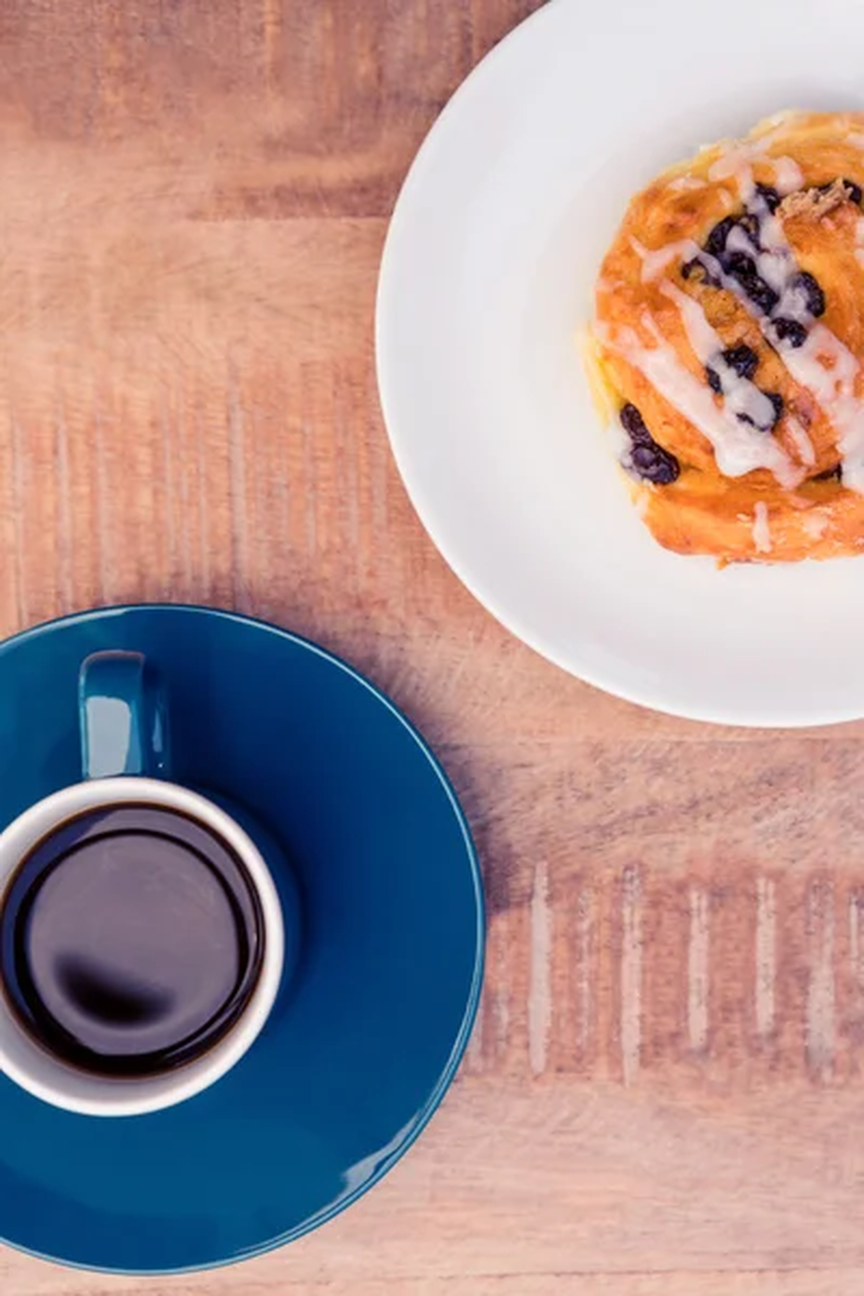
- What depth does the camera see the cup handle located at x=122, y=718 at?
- approximately 46.2 cm
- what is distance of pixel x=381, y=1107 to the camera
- approximately 51.2 cm
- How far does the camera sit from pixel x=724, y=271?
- approximately 48.4 cm
